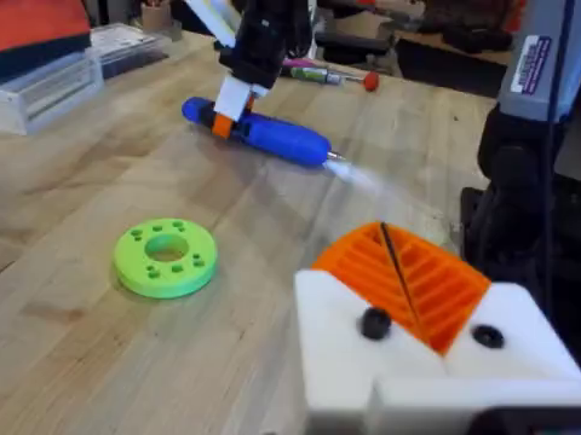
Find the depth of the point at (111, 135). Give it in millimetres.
565
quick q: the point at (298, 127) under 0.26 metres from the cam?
No.
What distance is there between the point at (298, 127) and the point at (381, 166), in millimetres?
126
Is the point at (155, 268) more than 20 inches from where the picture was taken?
No.
